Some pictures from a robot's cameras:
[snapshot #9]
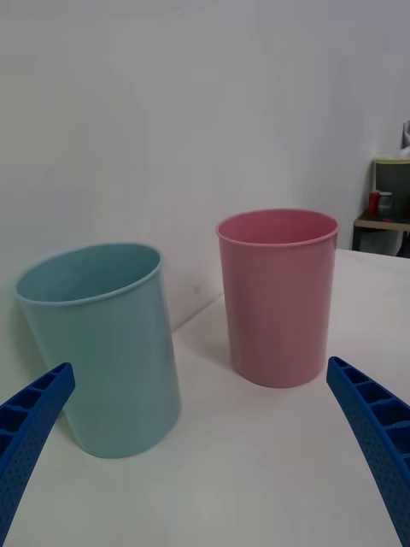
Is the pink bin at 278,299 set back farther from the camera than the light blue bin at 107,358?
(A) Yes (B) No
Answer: A
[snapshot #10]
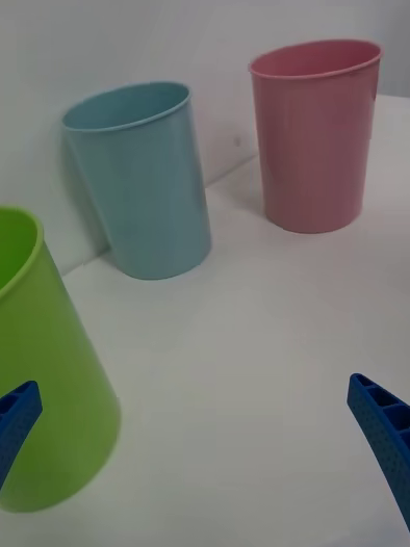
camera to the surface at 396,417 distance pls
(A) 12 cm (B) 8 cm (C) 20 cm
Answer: A
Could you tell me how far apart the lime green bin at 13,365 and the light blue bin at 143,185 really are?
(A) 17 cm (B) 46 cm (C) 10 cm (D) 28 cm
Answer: D
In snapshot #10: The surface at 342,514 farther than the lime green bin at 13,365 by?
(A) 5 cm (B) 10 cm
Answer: A
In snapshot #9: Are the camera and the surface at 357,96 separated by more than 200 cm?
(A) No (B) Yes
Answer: A
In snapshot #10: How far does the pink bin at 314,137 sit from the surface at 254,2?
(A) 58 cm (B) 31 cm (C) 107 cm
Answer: B
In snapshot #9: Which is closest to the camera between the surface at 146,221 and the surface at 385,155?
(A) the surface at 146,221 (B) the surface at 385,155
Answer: A
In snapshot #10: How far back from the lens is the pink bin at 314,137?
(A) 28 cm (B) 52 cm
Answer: B
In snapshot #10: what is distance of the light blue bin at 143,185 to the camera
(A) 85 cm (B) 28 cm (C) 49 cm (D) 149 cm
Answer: C
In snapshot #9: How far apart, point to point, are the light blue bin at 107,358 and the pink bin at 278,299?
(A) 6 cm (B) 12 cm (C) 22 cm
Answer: C
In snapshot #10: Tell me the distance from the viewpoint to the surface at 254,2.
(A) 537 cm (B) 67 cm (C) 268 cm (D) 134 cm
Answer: B
